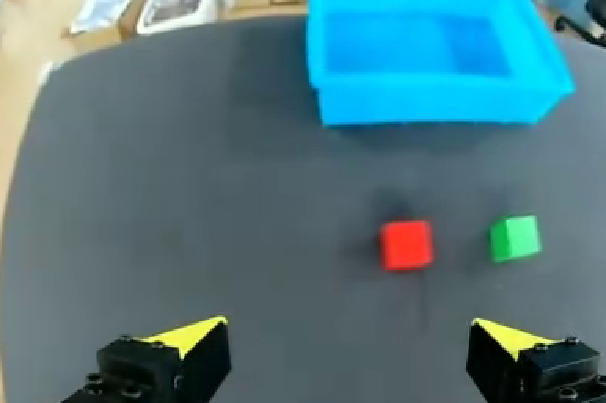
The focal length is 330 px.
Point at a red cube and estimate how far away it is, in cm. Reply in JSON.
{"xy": [405, 240], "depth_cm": 23.2}
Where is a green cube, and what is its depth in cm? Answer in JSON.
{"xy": [514, 234], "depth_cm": 23.6}
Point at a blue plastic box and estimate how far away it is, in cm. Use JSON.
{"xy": [413, 41], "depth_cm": 32.1}
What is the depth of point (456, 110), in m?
0.272
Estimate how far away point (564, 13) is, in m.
1.364
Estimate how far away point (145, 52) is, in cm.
31.2
